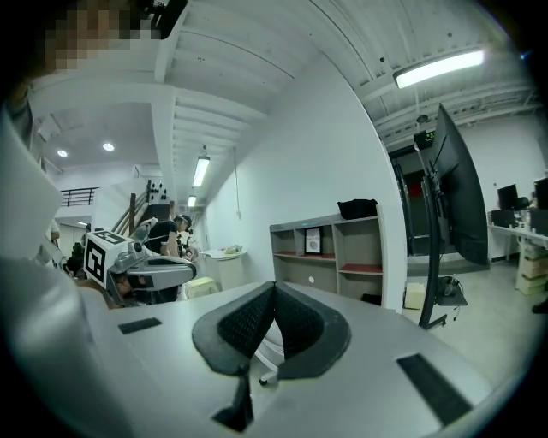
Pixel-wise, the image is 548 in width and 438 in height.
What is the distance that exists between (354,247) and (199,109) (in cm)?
216.9

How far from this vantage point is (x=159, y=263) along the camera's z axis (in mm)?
178

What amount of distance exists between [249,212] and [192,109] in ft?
5.122

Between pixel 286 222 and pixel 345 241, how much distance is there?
0.561 m

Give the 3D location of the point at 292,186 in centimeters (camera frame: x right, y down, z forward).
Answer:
(15.9, -28.4, 111.0)

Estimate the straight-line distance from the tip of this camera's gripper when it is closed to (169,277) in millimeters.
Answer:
153

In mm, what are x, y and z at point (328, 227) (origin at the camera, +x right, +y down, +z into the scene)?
(374, 54, 858)

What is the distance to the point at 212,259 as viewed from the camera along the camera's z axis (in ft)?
4.926

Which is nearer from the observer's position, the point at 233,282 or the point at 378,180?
the point at 378,180

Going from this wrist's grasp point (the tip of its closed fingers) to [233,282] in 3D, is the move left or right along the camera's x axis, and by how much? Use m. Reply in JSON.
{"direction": "left", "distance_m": 0.494}

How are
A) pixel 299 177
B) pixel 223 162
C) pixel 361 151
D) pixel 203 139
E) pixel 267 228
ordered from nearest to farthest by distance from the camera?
pixel 361 151
pixel 299 177
pixel 267 228
pixel 203 139
pixel 223 162

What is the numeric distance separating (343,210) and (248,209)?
52.21 inches

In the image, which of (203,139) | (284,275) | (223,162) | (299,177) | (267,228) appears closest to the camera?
(299,177)

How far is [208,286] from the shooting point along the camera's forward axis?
1457mm

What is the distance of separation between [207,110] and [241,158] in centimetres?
86.2

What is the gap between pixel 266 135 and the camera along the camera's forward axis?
1.388m

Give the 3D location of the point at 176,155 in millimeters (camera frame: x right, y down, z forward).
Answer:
(-1846, -1217, 1970)

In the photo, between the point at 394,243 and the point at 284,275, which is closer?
the point at 394,243

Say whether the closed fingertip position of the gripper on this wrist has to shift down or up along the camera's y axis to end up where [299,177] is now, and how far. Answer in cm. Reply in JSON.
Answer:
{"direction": "up", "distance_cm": 40.2}

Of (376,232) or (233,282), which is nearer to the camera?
(376,232)

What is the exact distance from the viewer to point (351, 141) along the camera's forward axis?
0.675 meters

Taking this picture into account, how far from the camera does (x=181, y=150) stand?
1.897 meters

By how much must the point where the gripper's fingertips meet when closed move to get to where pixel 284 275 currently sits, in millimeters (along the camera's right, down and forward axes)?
(108, 489, 1093)

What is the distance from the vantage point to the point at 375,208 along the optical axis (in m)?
0.544

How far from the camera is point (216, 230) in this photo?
333.3 cm

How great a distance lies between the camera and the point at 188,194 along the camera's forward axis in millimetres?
3937

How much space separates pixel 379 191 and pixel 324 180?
374mm
